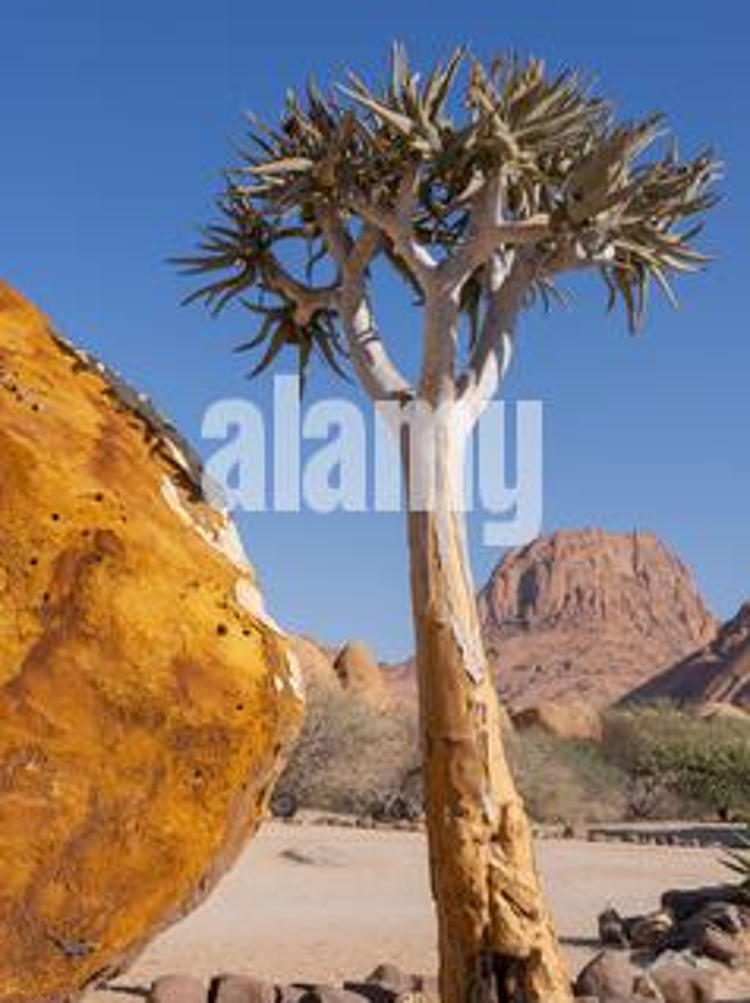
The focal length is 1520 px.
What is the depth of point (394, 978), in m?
8.078
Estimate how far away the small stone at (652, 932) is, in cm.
993.0
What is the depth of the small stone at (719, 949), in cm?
909.4
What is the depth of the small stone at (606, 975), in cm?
776.2
